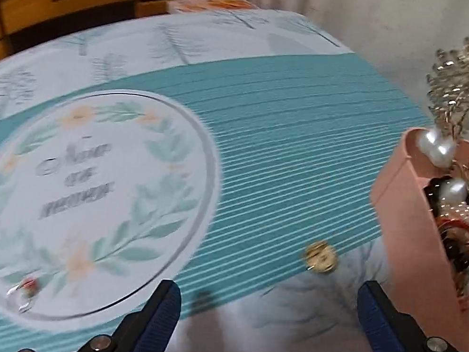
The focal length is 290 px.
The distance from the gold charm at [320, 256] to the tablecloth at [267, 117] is 125 mm.
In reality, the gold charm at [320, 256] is 20 mm wide.
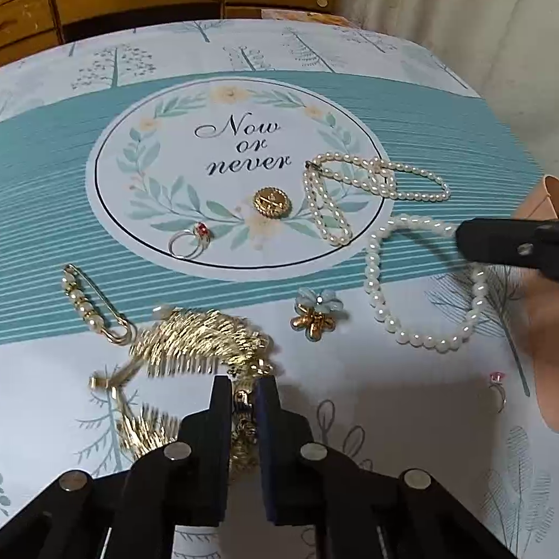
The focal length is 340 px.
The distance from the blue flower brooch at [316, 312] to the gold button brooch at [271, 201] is 67 mm.
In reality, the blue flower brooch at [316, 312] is 23 mm wide.
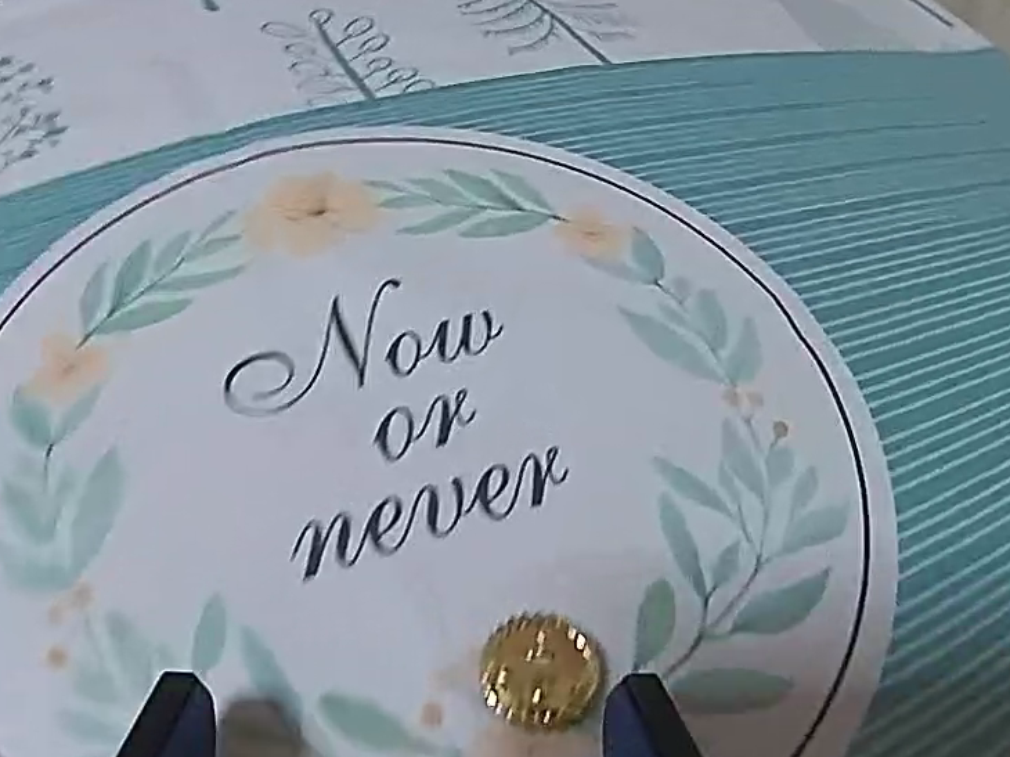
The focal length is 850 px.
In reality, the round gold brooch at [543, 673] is 21 mm wide.
